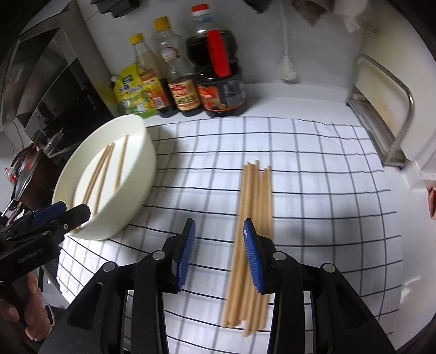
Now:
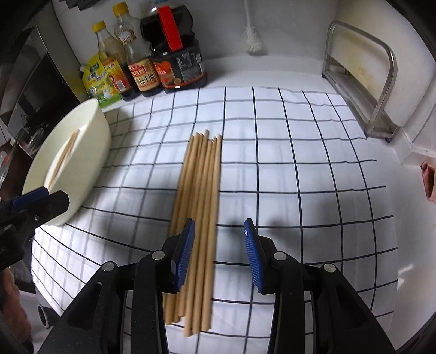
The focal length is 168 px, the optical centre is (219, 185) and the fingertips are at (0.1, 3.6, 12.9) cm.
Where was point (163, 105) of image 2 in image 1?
[209, 129]
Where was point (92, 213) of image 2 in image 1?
[144, 232]
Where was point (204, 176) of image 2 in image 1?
[260, 204]
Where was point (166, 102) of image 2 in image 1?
[212, 126]
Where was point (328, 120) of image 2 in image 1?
[354, 154]
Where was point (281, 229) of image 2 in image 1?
[320, 247]
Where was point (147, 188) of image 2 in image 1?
[205, 212]
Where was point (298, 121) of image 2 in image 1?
[331, 155]
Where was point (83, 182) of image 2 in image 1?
[129, 199]
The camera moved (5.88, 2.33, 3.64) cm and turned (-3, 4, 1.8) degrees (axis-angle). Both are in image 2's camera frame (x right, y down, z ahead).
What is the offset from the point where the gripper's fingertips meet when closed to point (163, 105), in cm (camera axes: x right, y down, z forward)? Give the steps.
Match in image 1: (209, 129)
Lens distortion: too large to triangulate
Estimated depth ≈ 27.0 cm
Right of the camera ≈ -10.3 cm
Down from the camera ≈ -14.8 cm
From the fingertips = (right, down, depth) - fingertips = (-10.3, -14.8, 27.0) - (0.1, 3.6, 12.9) = (-10.4, -18.4, 14.1) cm
Would the fingertips close on that exact spot? no
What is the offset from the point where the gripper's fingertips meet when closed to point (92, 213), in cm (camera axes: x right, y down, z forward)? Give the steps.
Match in image 1: (144, 232)
Lens distortion: too large to triangulate
Estimated depth ≈ 20.2 cm
Right of the camera ≈ -19.4 cm
Down from the camera ≈ 4.3 cm
From the fingertips = (right, down, depth) - fingertips = (-19.4, 4.3, 20.2) - (0.1, 3.6, 12.9) = (-19.5, 0.7, 7.3) cm
Would the fingertips close on that exact spot? no
